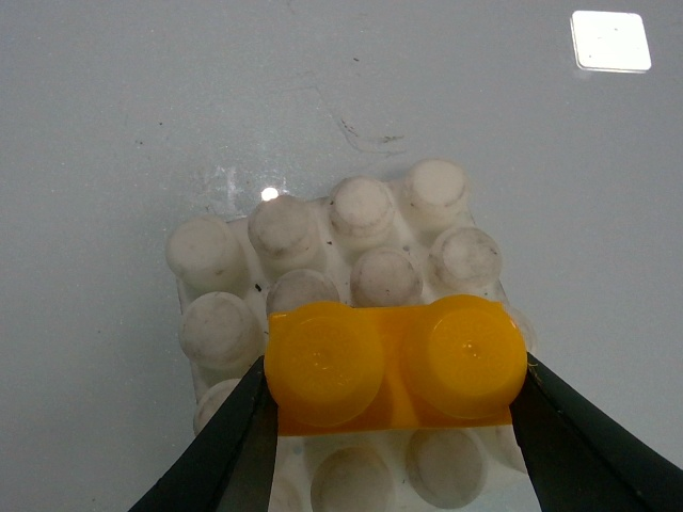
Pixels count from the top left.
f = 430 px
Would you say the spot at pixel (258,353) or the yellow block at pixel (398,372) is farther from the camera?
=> the spot at pixel (258,353)
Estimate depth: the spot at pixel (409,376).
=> about 91 millimetres
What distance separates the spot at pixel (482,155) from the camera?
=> about 201 millimetres
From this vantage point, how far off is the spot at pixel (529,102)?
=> about 213 millimetres
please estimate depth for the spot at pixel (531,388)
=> about 84 millimetres
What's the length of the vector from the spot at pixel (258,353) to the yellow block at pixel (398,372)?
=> about 65 millimetres
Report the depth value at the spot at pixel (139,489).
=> about 151 millimetres
